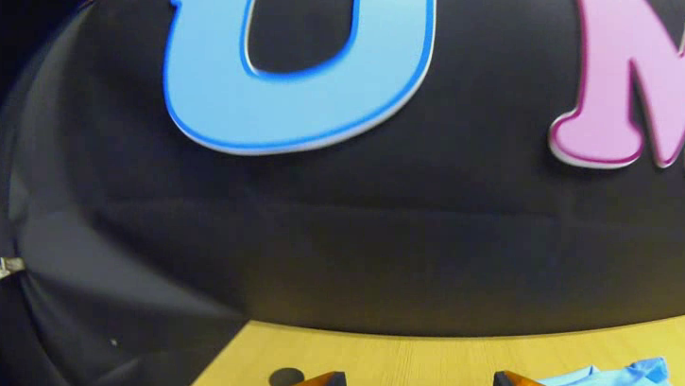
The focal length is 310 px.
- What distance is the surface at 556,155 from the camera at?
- around 0.24 meters
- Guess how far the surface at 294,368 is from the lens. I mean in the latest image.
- around 0.37 meters
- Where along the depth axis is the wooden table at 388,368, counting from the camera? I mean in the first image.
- around 0.36 meters
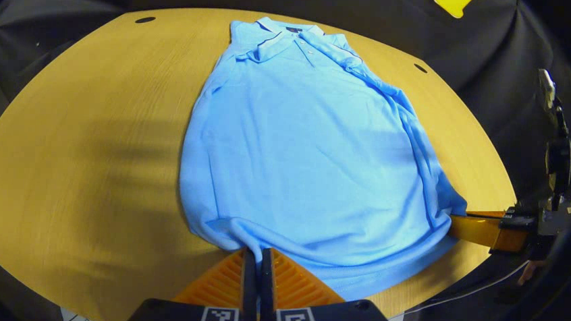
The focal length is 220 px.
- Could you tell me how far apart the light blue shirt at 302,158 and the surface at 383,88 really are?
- around 0.23 meters
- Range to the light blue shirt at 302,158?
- around 0.21 meters
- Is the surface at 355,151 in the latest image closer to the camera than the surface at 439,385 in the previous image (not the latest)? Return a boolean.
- true
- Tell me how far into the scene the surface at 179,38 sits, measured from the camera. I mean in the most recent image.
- around 0.30 meters
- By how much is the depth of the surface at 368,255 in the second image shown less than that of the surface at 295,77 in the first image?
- 0.12 meters
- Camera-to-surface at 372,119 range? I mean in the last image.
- around 0.28 meters
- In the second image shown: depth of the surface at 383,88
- around 0.32 meters
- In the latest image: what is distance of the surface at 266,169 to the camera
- around 0.19 meters
